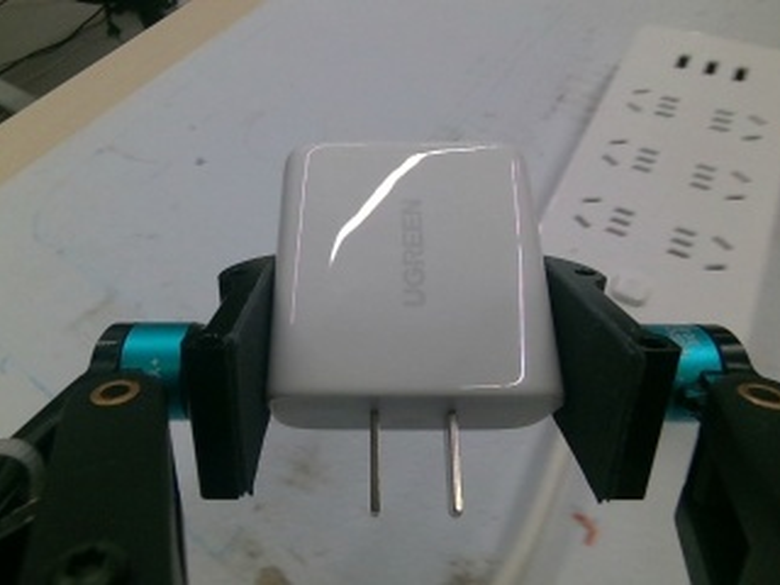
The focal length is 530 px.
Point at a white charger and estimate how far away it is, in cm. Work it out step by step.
Location: (413, 342)
Endpoints: (274, 329), (552, 329)
Size in the image = 552 - 274 = 278 px
Physical size: about 4.8 cm
Distance = focal length * physical size / size in the image = 530 * 4.8 / 278 = 9.2 cm
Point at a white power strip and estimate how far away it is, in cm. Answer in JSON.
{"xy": [664, 201], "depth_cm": 23.3}
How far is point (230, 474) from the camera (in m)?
0.079
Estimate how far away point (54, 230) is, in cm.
29.4
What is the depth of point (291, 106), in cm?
34.0
